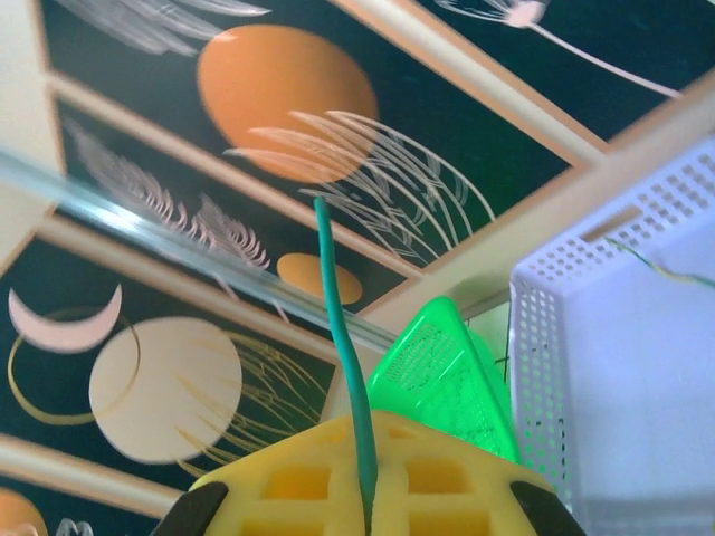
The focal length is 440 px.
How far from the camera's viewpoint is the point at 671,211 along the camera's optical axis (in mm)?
450

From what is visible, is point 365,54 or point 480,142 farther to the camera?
point 480,142

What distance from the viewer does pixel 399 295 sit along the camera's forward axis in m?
0.841

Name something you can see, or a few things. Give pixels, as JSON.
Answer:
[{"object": "thin strand", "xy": [661, 268]}]

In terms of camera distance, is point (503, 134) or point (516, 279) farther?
point (516, 279)

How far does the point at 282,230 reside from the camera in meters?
0.763

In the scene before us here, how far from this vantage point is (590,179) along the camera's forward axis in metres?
0.507

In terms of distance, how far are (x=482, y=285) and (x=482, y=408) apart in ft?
0.692

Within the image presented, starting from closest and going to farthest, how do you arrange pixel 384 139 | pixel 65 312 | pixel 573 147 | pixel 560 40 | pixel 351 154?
pixel 560 40
pixel 573 147
pixel 384 139
pixel 351 154
pixel 65 312

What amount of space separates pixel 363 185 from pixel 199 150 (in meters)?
0.247

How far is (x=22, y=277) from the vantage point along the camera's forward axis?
740 millimetres

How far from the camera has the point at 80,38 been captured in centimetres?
52.7

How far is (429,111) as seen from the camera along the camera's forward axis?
0.490 metres

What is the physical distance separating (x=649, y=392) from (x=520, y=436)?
0.129 meters

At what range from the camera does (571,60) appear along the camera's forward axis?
40.6 centimetres

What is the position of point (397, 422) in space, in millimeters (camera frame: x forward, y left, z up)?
(83, -8, -28)

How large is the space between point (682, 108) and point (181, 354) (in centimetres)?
80.4

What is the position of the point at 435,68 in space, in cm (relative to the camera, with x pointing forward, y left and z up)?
(44.6, -7.9, 20.7)
